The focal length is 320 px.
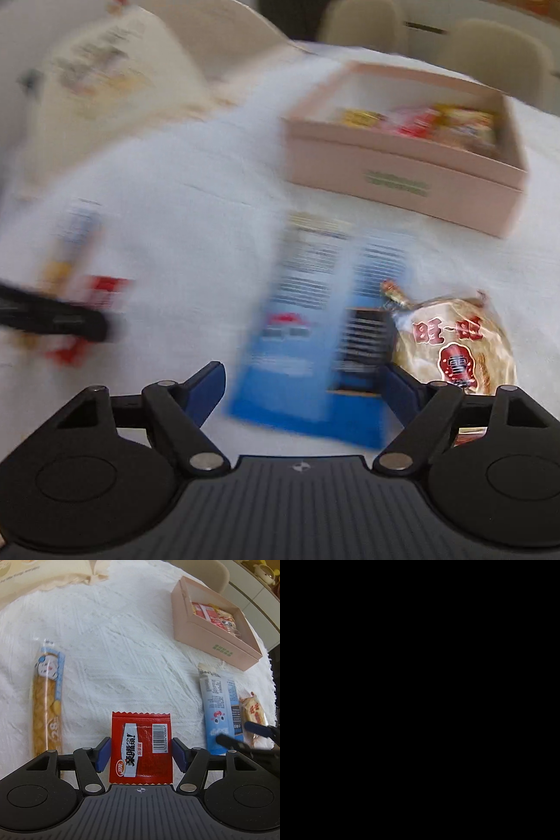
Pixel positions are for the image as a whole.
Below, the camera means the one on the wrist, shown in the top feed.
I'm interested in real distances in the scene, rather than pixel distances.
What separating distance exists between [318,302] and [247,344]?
0.187 ft

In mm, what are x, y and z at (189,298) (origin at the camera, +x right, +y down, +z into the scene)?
(-71, 14, 242)

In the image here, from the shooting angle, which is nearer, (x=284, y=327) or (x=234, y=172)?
(x=284, y=327)

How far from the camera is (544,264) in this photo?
0.207 meters

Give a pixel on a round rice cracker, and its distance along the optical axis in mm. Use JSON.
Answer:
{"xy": [460, 350], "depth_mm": 169}

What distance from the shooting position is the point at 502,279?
20.7 centimetres

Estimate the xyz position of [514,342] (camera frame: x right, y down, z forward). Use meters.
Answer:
(0.163, 0.043, 0.177)

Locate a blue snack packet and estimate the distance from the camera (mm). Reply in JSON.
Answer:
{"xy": [309, 344], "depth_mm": 205}

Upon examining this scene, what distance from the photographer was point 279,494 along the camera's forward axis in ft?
0.152

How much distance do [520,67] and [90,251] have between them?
1110 mm

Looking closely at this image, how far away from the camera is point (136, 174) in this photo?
14.63 inches

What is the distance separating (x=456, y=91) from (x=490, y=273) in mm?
262

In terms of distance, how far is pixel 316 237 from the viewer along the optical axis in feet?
0.848

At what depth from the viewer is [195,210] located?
12.04 inches

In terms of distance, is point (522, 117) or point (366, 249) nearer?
point (366, 249)

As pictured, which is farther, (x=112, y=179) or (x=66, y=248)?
(x=112, y=179)

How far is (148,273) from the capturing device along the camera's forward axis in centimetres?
26.5

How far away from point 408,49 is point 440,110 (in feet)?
3.798

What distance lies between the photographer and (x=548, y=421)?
56 millimetres
